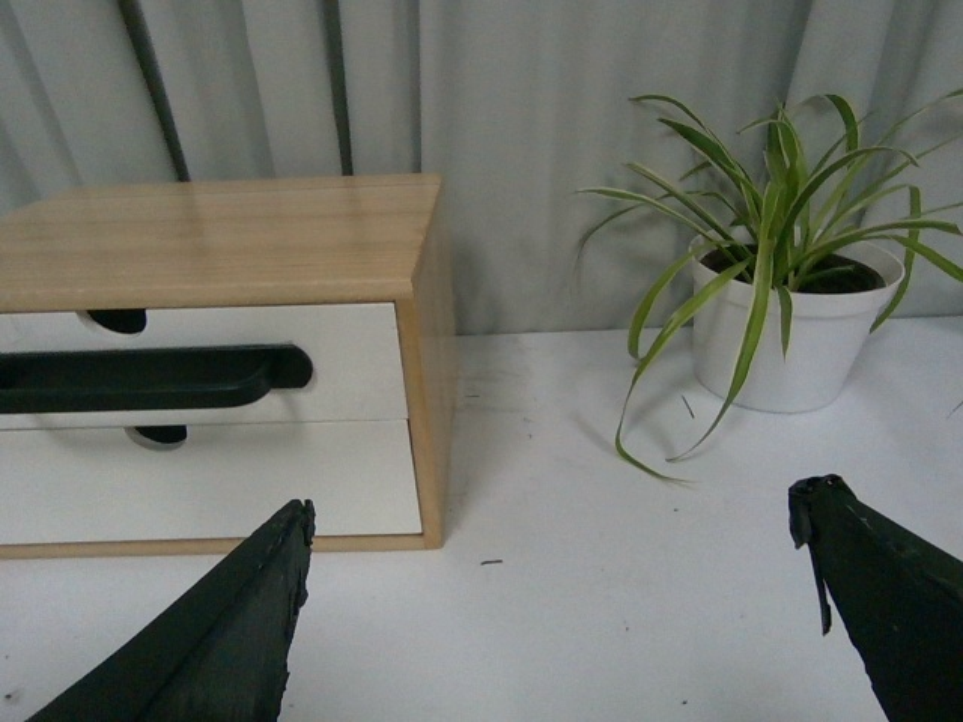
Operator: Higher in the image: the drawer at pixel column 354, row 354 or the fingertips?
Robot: The drawer at pixel column 354, row 354.
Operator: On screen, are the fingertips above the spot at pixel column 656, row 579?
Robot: Yes.
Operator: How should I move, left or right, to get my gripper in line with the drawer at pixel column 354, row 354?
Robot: Left.
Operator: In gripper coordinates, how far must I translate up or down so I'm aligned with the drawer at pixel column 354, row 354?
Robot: 9.5 cm down.
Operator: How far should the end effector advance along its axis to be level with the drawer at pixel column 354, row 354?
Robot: Approx. 22.5 cm.
